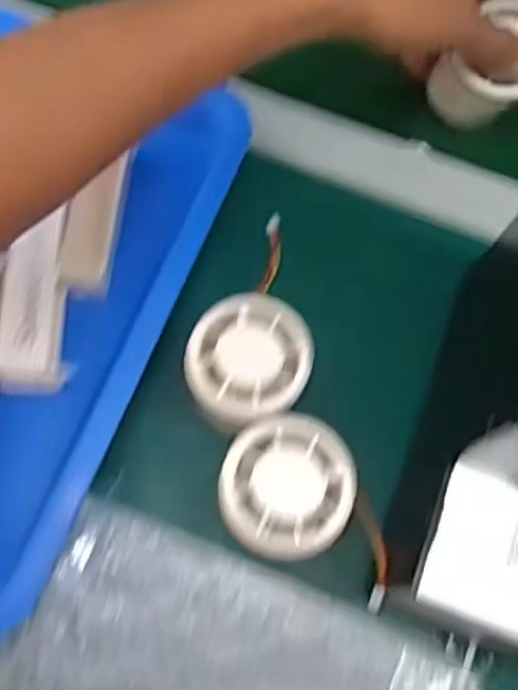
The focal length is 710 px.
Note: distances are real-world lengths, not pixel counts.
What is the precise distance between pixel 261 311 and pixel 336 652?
0.540 ft

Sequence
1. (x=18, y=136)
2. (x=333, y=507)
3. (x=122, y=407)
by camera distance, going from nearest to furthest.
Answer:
(x=18, y=136), (x=333, y=507), (x=122, y=407)

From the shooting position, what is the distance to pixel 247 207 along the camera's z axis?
1.381 feet

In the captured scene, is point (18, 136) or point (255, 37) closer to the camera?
point (18, 136)

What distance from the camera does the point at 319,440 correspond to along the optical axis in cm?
32.3

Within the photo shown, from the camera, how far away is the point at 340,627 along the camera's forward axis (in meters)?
0.347

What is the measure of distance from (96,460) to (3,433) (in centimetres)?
5.8

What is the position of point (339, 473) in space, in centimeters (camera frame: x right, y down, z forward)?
(3.4, 5.6, 31.7)

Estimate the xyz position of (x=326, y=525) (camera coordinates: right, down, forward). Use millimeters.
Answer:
(28, 77, 310)

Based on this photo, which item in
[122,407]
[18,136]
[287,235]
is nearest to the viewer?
[18,136]

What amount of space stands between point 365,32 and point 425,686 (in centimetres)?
31.3

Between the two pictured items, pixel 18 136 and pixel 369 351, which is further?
pixel 369 351

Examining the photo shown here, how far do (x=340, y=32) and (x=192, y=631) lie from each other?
29.8 centimetres

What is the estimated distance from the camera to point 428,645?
34.9 cm

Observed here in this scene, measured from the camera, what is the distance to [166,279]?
370 mm

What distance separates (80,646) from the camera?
13.02 inches

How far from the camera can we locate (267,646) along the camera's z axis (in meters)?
0.340

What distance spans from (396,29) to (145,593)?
30.2 centimetres

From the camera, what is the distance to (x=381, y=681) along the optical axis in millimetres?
342

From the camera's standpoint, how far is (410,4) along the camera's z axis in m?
0.351

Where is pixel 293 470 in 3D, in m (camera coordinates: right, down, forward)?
(0.014, 0.055, 0.315)

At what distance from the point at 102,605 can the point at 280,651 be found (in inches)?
3.43

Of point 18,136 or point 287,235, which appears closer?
point 18,136
